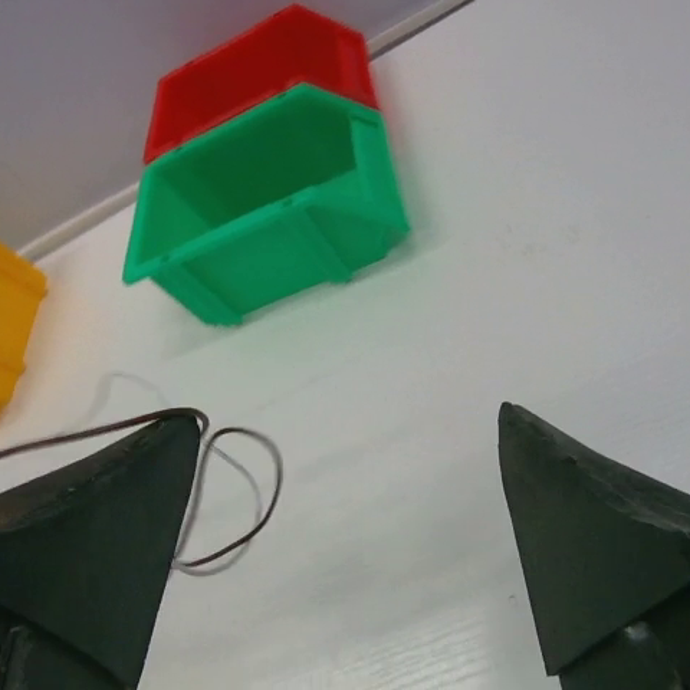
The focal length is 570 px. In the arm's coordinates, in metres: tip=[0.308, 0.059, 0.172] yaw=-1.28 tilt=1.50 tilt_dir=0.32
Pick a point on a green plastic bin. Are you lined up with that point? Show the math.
Green plastic bin: at (237, 186)
Where the gripper would land if lowered straight down: (502, 564)
Error right in the image ≈ -0.153 m
Error up in the image ≈ 0.294 m
Image right, in the arm's axes = (cos(yaw), sin(yaw)) = (cos(-1.28), sin(-1.28)) = (0.287, -0.958)
Image up, in the arm's axes = (-sin(yaw), cos(yaw)) = (0.958, 0.287)
Move = error right × image right + error up × image up = -0.153 × (0.287, -0.958) + 0.294 × (0.958, 0.287) = (0.238, 0.231) m
Target = tip + move = (0.308, 0.059) + (0.238, 0.231) = (0.546, 0.290) m
Distance to move = √(0.238² + 0.231²) = 0.332 m
Lined up (within 0.02 m)? 0.332 ≥ 0.02, so no
